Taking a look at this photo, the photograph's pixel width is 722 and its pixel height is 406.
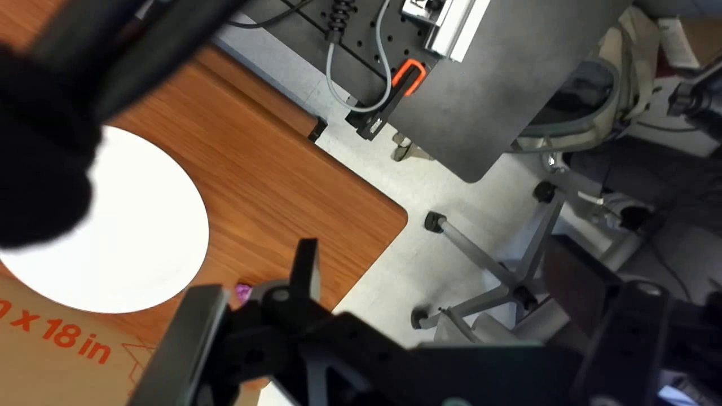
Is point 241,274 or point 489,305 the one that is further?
point 489,305

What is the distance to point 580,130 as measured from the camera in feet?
2.899

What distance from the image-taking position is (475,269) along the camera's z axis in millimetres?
1534

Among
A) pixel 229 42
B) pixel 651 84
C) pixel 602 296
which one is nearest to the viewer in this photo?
pixel 602 296

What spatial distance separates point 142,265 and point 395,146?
0.958 meters

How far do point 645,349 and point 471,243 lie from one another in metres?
1.315

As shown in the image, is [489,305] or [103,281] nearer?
[103,281]

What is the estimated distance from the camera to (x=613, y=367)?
0.249 ft

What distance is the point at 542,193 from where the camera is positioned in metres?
1.378

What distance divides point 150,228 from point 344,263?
0.775ft

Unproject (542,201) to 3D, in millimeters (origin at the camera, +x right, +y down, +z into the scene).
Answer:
(611, -11, 1396)

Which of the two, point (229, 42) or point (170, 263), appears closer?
point (170, 263)

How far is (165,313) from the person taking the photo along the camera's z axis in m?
0.543

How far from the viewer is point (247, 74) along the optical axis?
1.097 m

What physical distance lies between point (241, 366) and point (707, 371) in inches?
4.50

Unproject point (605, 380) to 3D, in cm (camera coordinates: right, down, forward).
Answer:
(4.3, 3.1, 7.3)

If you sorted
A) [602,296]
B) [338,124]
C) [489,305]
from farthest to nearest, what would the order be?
[489,305] > [338,124] > [602,296]

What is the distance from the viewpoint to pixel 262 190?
49.3 cm

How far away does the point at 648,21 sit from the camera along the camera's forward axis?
71.9 cm

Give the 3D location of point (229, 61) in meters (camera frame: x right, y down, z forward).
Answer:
(-0.345, -0.374, 1.084)

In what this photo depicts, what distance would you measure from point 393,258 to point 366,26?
3.569 ft

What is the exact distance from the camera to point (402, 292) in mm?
1541
